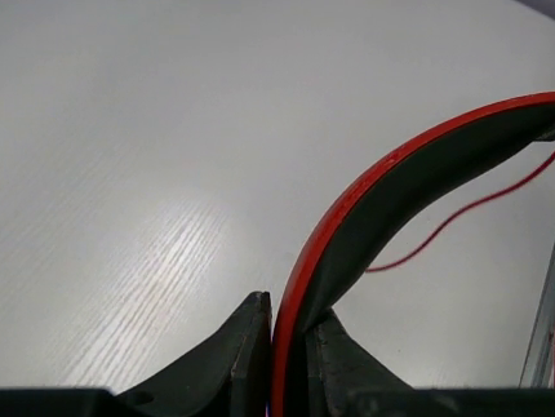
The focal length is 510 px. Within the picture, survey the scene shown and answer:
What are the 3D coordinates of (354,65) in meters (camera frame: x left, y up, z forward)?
(-0.076, 0.139, 0.502)

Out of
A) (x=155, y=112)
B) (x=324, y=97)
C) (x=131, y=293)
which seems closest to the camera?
(x=131, y=293)

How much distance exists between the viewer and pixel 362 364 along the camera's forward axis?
0.289ft

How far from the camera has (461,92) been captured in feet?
1.67

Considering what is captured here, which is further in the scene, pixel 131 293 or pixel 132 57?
pixel 132 57

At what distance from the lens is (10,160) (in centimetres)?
39.0

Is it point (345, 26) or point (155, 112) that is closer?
point (155, 112)

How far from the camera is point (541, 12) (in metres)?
0.62

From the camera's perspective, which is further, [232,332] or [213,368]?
[232,332]

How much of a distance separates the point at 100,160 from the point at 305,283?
12.82 inches

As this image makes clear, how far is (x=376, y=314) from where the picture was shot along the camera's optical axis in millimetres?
370

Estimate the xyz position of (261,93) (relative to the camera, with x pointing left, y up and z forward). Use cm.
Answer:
(1.4, 10.2, 46.4)

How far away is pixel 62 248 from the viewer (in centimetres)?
36.1

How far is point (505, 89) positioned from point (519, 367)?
0.29 m

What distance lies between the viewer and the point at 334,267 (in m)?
0.12

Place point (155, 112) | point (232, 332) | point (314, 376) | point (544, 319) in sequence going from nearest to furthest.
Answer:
1. point (314, 376)
2. point (232, 332)
3. point (544, 319)
4. point (155, 112)

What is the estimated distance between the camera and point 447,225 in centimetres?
42.2

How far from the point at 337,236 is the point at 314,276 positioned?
11 mm

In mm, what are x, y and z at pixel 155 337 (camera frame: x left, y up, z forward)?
(82, -87, 338)

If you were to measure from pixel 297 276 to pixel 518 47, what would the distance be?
0.55 metres

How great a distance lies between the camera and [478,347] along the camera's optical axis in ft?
1.21

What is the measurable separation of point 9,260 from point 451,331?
321 mm

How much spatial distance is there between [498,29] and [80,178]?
471mm
